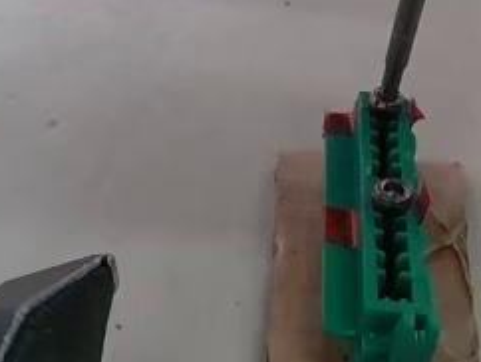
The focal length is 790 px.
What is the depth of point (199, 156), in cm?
13.3
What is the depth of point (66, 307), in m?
0.089
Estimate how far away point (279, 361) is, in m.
0.101
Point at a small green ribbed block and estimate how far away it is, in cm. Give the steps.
Position in the image: (376, 283)
Endpoints: (324, 254), (429, 247)
Apparent size = √((429 - 324)² + (254 - 247)²) = 105 px
Actual size ≈ 1.4 cm
Depth = focal length × actual size / apparent size = 790 × 1.4 / 105 = 10.5 cm
